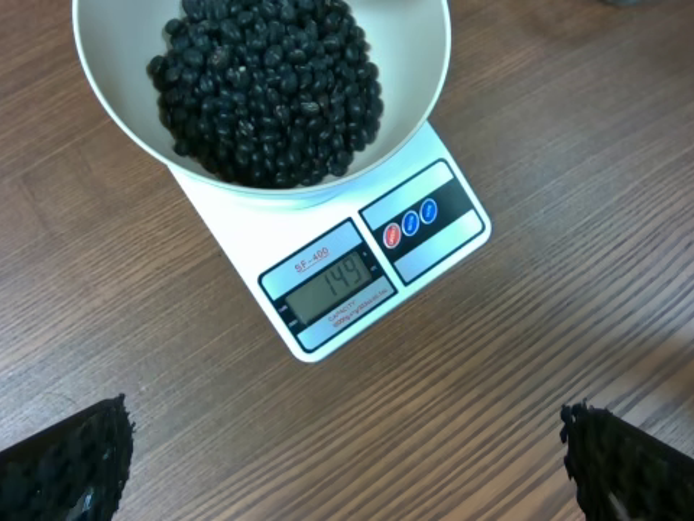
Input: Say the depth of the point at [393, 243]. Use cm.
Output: 29.1 cm.
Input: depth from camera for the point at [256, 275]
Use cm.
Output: 27.4 cm.
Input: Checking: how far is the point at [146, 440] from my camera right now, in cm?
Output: 27.5 cm.
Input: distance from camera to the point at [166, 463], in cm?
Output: 27.5 cm.
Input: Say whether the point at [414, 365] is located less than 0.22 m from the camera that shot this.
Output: No.
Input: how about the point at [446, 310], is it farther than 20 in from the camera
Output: No.
